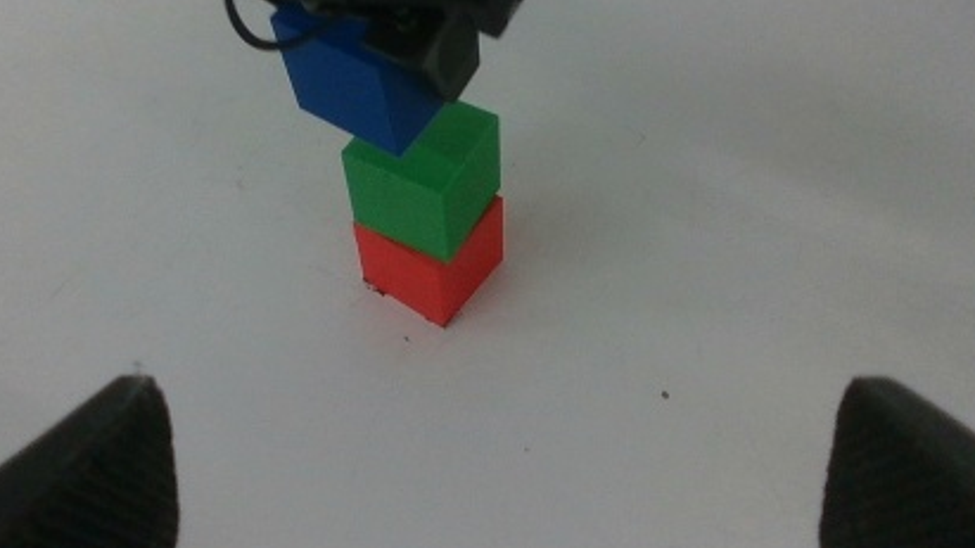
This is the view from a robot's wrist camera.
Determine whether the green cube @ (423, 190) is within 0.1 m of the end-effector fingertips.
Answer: no
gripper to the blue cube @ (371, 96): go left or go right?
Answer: left
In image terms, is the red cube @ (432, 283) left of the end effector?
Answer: yes
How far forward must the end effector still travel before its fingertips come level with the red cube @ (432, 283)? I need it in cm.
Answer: approx. 34.5 cm
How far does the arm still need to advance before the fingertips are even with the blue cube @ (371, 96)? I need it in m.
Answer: approx. 0.272 m
